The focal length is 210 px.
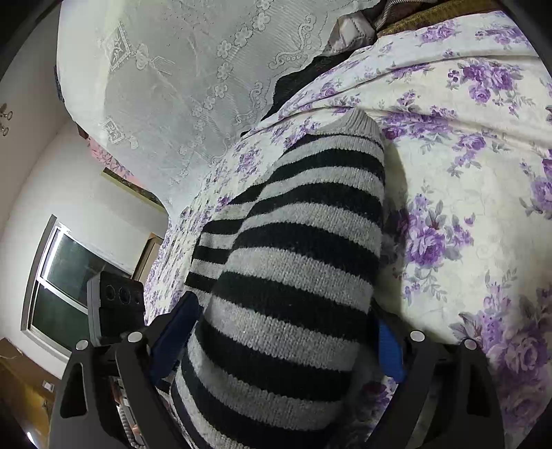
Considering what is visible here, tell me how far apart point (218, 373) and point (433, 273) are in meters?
0.105

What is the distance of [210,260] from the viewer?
190mm

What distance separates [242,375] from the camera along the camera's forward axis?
0.070 m

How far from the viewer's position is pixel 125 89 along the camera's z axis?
1.494 feet

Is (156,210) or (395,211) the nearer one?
(395,211)

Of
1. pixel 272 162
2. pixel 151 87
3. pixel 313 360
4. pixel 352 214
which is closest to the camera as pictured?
pixel 313 360

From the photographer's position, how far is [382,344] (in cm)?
7.4

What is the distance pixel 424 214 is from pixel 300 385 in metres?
0.101

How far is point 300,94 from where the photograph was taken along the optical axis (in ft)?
1.009

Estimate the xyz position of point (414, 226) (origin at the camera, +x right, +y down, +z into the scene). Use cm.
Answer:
(7.3, -0.5, 9.7)

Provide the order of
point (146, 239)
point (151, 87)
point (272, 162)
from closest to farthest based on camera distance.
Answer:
point (272, 162)
point (151, 87)
point (146, 239)

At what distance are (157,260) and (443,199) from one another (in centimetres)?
114.8

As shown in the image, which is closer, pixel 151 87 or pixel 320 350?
pixel 320 350

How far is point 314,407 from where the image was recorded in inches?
2.52

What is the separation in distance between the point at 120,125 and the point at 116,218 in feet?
3.627

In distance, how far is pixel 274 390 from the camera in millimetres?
65

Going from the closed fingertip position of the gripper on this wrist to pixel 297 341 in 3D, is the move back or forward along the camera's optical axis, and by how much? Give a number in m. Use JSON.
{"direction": "back", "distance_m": 0.055}

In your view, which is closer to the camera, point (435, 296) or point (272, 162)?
point (435, 296)

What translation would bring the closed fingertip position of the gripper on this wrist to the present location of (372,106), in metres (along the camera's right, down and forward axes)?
(0.082, -0.151, 0.022)

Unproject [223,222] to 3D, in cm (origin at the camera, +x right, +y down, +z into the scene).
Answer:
(-5.3, -1.2, 20.2)

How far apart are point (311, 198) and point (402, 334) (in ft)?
0.252

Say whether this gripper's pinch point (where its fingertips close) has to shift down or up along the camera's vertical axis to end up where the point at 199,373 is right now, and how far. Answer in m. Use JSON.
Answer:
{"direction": "down", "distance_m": 0.025}

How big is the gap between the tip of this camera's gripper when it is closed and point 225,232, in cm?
9.1

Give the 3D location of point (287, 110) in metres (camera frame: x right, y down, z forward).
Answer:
(0.016, -0.201, 0.301)

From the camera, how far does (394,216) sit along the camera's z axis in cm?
11.1

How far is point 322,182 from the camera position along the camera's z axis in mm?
108

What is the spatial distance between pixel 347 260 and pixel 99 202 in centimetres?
197.7
